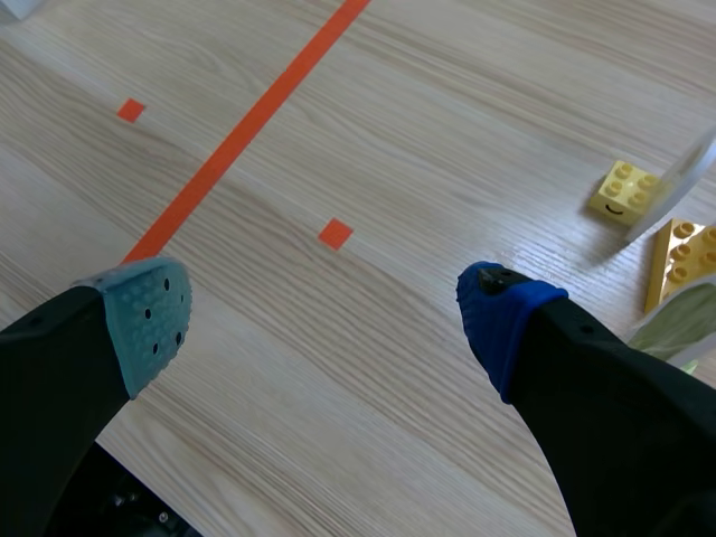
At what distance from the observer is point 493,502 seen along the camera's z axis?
0.884 feet

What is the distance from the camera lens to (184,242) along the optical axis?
1.106ft

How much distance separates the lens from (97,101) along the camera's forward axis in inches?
15.14

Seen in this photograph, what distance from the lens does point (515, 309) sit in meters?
0.100

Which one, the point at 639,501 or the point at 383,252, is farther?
the point at 383,252

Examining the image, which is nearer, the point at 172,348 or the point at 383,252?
the point at 172,348

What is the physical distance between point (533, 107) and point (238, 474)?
352 millimetres

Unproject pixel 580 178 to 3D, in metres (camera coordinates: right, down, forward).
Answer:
(0.165, -0.068, 0.333)

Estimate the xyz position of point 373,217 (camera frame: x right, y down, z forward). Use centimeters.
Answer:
(0.6, -3.7, 33.3)

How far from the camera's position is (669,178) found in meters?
0.280

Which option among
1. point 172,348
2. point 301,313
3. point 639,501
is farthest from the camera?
point 301,313

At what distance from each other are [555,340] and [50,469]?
100 millimetres

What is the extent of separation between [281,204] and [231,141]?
75 millimetres

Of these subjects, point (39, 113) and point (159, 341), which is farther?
point (39, 113)

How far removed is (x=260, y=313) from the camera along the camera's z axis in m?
0.316

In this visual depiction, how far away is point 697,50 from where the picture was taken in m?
0.362

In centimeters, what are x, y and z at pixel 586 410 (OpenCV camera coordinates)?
(4.1, 2.6, 7.9)

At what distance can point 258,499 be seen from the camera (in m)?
0.278

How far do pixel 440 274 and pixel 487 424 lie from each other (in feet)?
0.346

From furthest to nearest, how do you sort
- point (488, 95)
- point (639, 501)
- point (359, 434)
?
point (488, 95) → point (359, 434) → point (639, 501)

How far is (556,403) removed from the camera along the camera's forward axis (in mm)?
87

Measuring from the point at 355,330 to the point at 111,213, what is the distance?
22.0 cm

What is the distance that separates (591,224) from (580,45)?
0.167 metres
